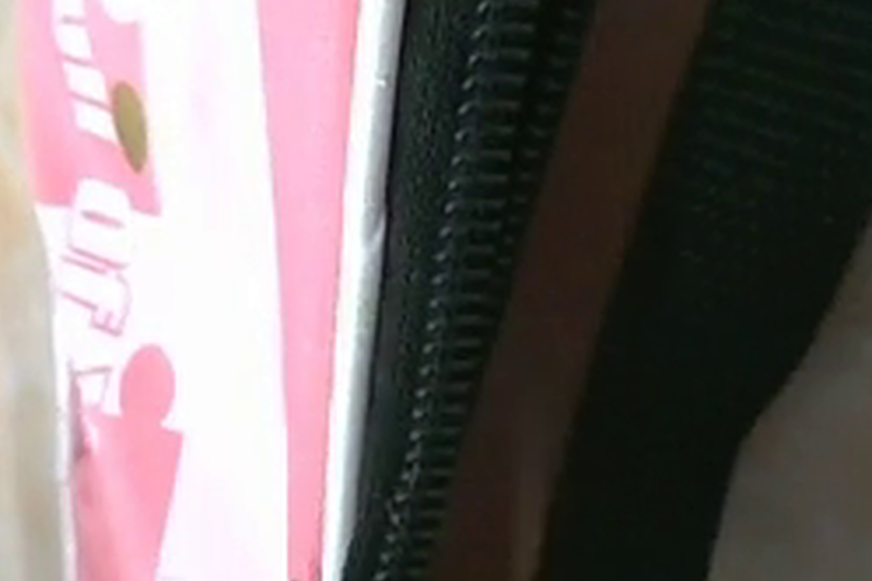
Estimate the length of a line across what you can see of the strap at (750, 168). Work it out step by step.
Real span ≈ 1.9 cm
Endpoints: (671, 139), (868, 211)
Apparent span = √((868 - 671)² + (211 - 139)²) = 210 px
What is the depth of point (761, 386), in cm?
12.9
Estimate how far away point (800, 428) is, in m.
0.13
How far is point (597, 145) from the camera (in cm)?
11.5
